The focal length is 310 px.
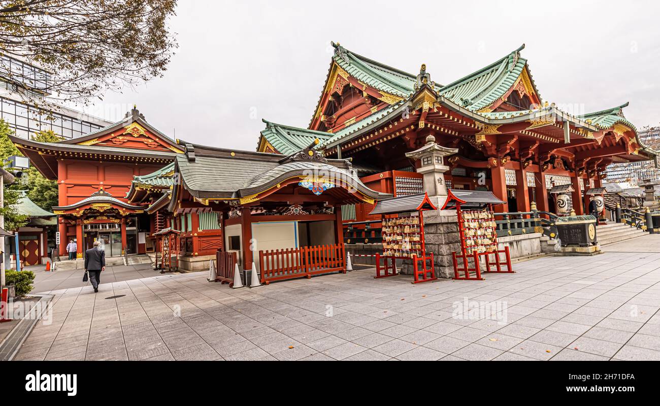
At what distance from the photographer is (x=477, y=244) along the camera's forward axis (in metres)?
9.30

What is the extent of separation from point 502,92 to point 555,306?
13.0m

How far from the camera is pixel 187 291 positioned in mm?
9664

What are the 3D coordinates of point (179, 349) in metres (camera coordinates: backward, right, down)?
(-4.45, -2.14, 2.09)

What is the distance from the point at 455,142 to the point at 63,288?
1719 cm

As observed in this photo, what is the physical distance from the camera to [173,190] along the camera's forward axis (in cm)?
1013

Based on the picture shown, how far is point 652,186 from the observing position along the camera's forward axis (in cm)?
2167

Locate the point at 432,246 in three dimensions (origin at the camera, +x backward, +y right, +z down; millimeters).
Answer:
(-9398, 3075, 1320)

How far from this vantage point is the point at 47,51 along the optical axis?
5277 millimetres

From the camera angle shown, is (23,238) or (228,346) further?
(23,238)

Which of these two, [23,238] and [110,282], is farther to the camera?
[23,238]

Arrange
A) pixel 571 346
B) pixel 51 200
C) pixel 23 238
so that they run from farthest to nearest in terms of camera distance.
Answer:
pixel 51 200, pixel 23 238, pixel 571 346

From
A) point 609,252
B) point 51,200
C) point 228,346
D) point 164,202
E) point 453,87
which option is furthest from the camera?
point 51,200

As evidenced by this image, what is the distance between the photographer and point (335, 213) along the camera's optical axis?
1169cm

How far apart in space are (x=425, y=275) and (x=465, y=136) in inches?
293

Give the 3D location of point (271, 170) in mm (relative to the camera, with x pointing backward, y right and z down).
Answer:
(-9312, -1731, -975)

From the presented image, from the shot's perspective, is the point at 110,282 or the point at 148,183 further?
the point at 148,183

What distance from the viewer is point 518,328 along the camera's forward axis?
4480 mm

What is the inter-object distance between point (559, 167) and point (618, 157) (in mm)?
6589

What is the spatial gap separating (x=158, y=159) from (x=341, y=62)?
60.4ft

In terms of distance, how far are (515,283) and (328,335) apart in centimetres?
555

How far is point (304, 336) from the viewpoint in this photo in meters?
4.67

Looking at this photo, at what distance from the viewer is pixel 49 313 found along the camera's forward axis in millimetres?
7590
